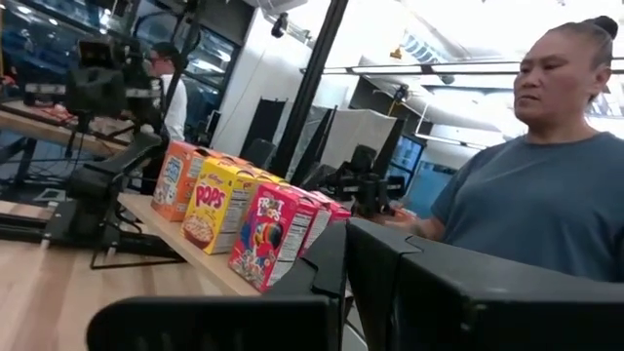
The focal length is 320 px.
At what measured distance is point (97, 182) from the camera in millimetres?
578

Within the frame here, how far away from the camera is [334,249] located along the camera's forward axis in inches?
3.17

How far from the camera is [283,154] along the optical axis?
2.603ft

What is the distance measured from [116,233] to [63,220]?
9.8cm

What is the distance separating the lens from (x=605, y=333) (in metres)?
0.03

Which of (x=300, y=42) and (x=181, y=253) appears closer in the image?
(x=181, y=253)

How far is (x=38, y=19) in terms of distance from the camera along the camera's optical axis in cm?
280.1

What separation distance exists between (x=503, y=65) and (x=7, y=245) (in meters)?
3.72

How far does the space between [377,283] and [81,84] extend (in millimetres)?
556

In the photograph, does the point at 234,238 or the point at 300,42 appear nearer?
the point at 234,238

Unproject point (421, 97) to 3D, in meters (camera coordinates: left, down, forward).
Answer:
(-1.563, -1.173, 4.608)

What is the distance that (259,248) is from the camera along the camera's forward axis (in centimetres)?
40.7

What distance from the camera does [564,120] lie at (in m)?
0.61

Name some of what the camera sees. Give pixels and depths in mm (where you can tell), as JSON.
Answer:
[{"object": "boxes", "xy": [235, 209], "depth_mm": 458}, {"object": "blue shirt", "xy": [546, 175]}]

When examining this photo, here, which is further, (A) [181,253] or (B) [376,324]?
(A) [181,253]

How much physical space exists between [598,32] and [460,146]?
4.34 metres

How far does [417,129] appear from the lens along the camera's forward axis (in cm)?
485.5

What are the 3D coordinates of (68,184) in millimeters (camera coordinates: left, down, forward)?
(469, 13, 595)
